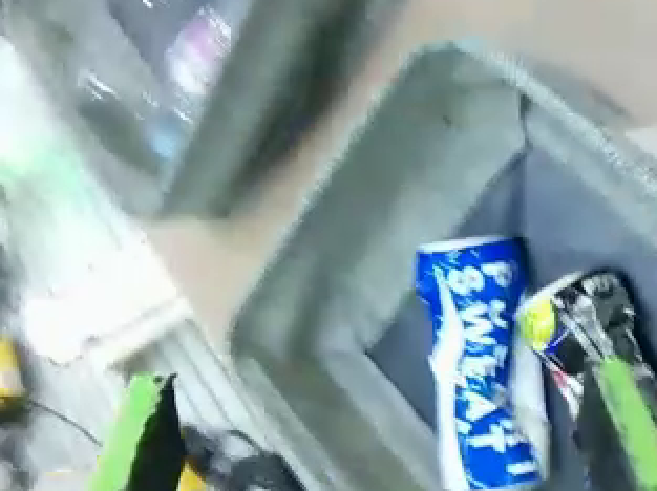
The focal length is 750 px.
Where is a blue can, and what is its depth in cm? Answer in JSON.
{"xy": [481, 366], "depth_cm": 34.6}
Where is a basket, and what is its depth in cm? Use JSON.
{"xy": [326, 259], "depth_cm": 41.6}
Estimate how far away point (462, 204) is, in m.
0.41
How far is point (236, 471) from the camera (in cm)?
66.8
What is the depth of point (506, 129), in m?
0.39
